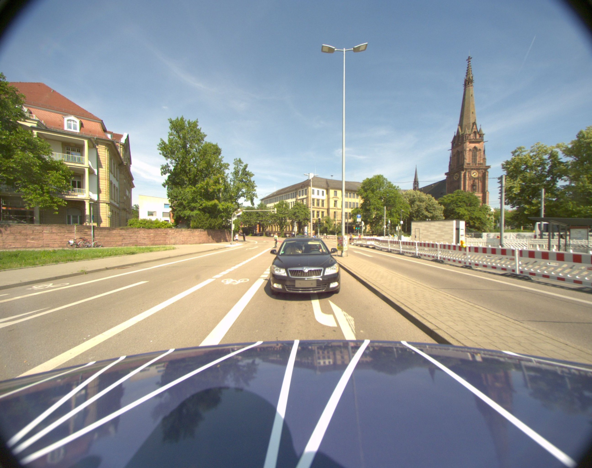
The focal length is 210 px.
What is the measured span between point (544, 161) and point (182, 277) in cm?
6827

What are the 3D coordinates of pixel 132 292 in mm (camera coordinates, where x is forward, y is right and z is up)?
(6276, -4985, -1706)

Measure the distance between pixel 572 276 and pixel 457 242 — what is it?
1195cm

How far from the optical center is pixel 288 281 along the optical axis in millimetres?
4628

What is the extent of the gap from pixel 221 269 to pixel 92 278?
503cm

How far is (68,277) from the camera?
8302 millimetres

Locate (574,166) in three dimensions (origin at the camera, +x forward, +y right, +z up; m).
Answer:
(36.02, 48.14, 11.99)

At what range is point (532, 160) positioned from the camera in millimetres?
40909

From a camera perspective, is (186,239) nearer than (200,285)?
No

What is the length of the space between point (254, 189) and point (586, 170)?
55.8m

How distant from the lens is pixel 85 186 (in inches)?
1184

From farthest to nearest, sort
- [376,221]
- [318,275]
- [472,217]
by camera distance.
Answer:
1. [472,217]
2. [376,221]
3. [318,275]

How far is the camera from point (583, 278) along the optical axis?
7.97 metres

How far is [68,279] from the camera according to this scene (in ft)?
27.0

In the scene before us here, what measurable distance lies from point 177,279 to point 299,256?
5.13 m

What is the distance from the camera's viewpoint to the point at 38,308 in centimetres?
511

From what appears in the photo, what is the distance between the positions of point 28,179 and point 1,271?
17.1 m

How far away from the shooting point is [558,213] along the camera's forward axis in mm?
36770

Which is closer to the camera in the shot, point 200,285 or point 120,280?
point 200,285

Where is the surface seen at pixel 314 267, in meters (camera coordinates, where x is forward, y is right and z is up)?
(5.07, 0.43, -0.76)

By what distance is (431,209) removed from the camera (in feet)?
214

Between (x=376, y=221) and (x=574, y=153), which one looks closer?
(x=574, y=153)

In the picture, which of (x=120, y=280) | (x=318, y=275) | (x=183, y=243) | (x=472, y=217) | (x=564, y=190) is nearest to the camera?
(x=318, y=275)
